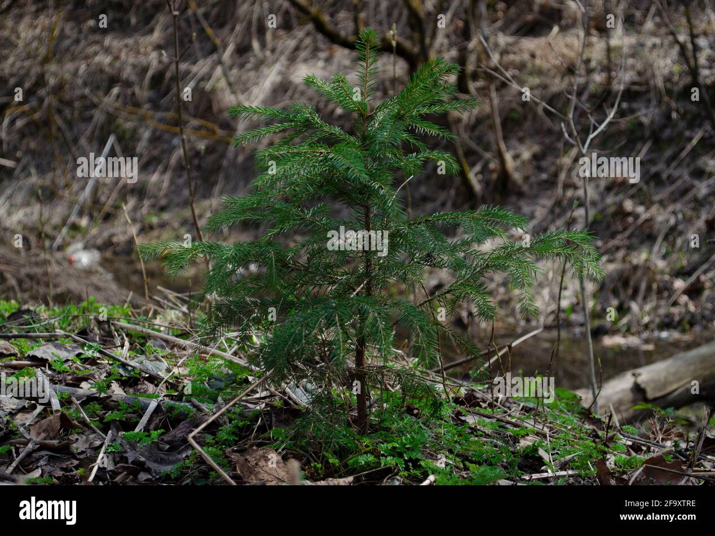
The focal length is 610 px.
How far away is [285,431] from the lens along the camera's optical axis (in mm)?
2422

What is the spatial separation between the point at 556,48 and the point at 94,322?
23.3ft

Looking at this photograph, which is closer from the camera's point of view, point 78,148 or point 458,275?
point 458,275

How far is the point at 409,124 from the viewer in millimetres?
2391

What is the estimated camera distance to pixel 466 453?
99.5 inches

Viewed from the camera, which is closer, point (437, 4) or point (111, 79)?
point (437, 4)

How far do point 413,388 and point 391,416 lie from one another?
242 millimetres

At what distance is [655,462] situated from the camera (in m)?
2.51

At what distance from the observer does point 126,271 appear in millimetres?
8344

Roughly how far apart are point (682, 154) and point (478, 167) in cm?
246

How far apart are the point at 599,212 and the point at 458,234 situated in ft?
5.70

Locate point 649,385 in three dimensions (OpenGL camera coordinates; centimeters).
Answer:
(210, -85, -438)

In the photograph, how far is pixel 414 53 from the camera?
759 cm

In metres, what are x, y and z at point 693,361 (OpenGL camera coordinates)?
(2.51, -0.70, -4.53)

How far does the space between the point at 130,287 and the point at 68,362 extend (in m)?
4.32

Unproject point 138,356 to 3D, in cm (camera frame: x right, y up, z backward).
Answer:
(-119, -48, -330)

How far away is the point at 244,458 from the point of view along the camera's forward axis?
7.38 feet

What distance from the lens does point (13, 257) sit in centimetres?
727

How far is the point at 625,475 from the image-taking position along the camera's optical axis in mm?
2549

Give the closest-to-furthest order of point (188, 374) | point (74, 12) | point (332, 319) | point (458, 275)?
point (332, 319) < point (458, 275) < point (188, 374) < point (74, 12)

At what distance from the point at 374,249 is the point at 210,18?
11115 millimetres

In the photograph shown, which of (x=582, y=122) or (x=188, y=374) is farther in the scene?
(x=582, y=122)

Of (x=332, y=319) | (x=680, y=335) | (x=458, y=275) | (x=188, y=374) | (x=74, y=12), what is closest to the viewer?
(x=332, y=319)
